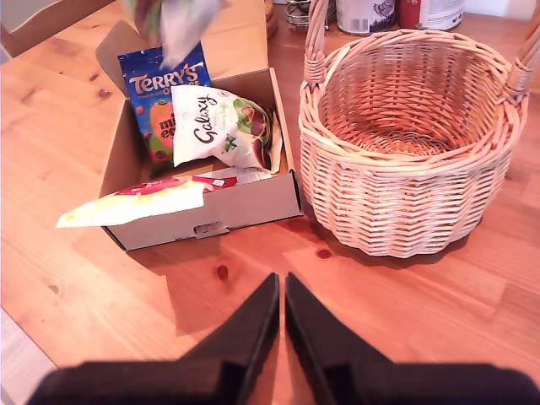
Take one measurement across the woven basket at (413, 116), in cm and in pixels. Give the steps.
True size ≈ 15.7 cm
Edges: (299, 124), (518, 138)
Apparent size = √((518 − 299)² + (138 − 124)²) = 219 px
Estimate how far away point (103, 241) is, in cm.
42.4
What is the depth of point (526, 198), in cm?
37.5
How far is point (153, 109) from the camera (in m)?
0.483
